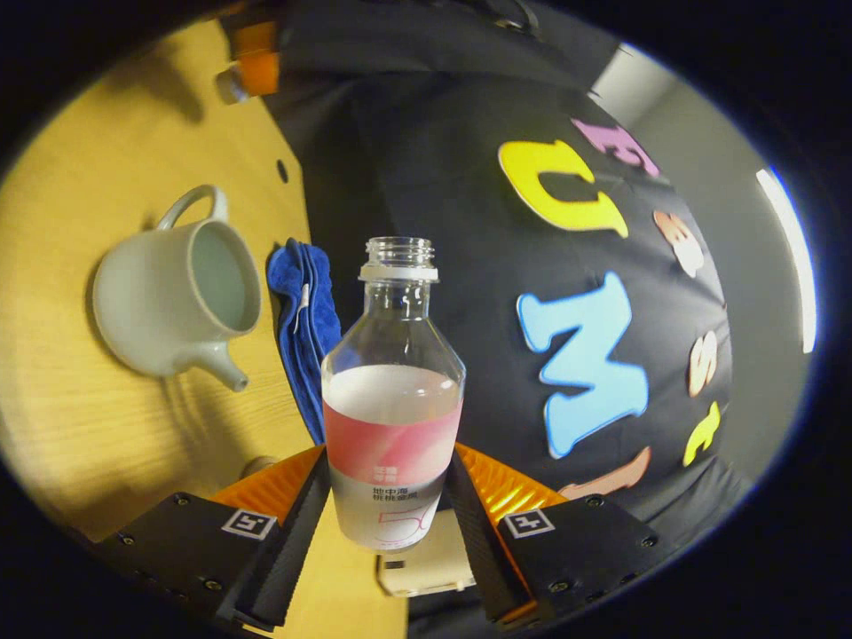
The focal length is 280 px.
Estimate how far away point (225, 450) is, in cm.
17.2
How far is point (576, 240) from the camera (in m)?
0.50
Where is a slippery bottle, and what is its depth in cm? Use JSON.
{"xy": [391, 366], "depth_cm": 9.6}
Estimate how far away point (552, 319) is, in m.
0.48
